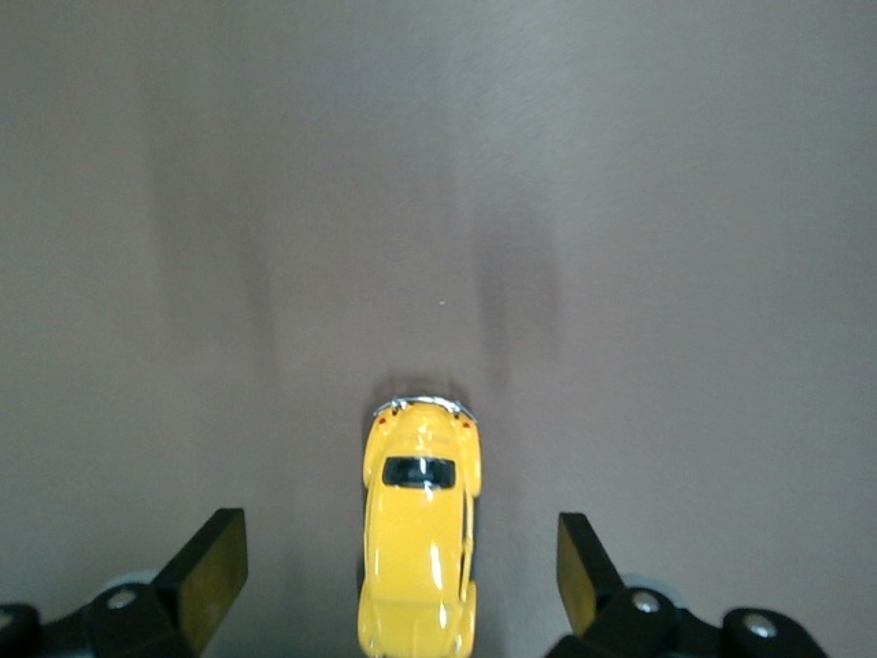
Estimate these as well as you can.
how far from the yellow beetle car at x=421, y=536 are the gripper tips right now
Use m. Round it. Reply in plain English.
Distance from the fingertips to the yellow beetle car at x=421, y=536: 0.02 m.

